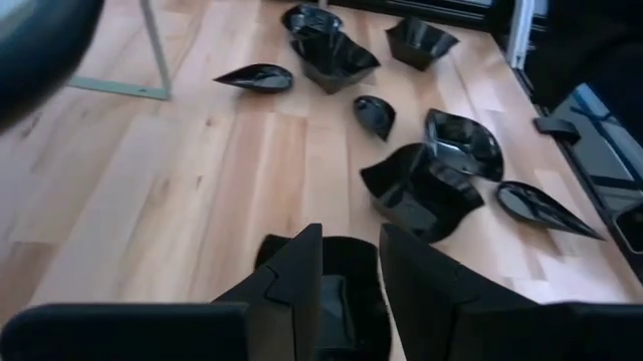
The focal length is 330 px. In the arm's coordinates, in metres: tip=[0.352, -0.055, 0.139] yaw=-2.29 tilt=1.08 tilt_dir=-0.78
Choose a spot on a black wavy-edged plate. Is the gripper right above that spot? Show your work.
Black wavy-edged plate: pixel (425, 196)
Spot straight below the gripper: (314, 356)
Offset right in the picture ≈ 0.105 m
Offset up in the picture ≈ 0.145 m
Picture right, in the arm's axes = (cos(yaw), sin(yaw)) = (cos(-2.29), sin(-2.29)) = (-0.659, -0.752)
Picture up, in the arm's axes = (-sin(yaw), cos(yaw)) = (0.752, -0.659)
Move = offset right · picture right + offset up · picture up = 0.105 · (-0.659, -0.752) + 0.145 · (0.752, -0.659) = (0.040, -0.175) m
Goal = tip + move = (0.352, -0.055) + (0.040, -0.175) = (0.392, -0.230) m
Length of the move = √(0.040² + (-0.175)²) = 0.180 m
Lined up (within 0.02 m)? 0.180 ≥ 0.02, so no
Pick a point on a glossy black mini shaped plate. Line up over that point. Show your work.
Glossy black mini shaped plate: pixel (529, 206)
Spot straight below the gripper: (314, 356)
Offset right in the picture ≈ 0.211 m
Offset up in the picture ≈ 0.140 m
Picture right, in the arm's axes = (cos(yaw), sin(yaw)) = (cos(-2.29), sin(-2.29)) = (-0.659, -0.752)
Picture up, in the arm's axes = (-sin(yaw), cos(yaw)) = (0.752, -0.659)
Move = offset right · picture right + offset up · picture up = 0.211 · (-0.659, -0.752) + 0.140 · (0.752, -0.659) = (-0.034, -0.251) m
Goal = tip + move = (0.352, -0.055) + (-0.034, -0.251) = (0.318, -0.306) m
Length of the move = √((-0.034)² + (-0.251)²) = 0.253 m
Lined up before moving (within 0.02 m)? 0.253 ≥ 0.02, so no
